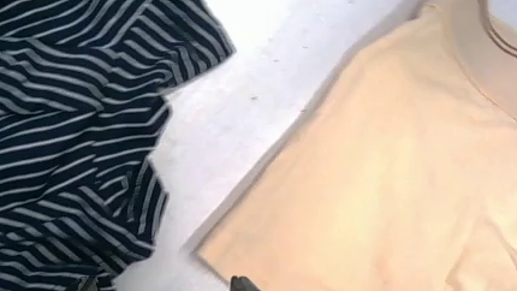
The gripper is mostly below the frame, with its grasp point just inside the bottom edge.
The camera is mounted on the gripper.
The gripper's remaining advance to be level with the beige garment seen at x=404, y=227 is 0.080 m.
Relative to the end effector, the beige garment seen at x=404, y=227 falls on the right.
